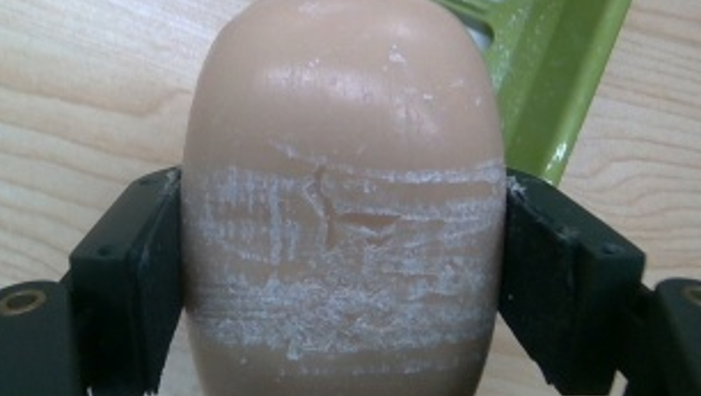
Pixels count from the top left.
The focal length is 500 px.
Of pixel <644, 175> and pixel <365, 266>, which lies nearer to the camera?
pixel <365, 266>

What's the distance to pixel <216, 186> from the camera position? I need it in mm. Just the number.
74

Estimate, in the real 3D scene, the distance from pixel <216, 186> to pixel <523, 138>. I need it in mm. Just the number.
109

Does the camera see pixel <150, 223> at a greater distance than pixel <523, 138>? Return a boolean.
false

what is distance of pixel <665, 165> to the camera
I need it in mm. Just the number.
183

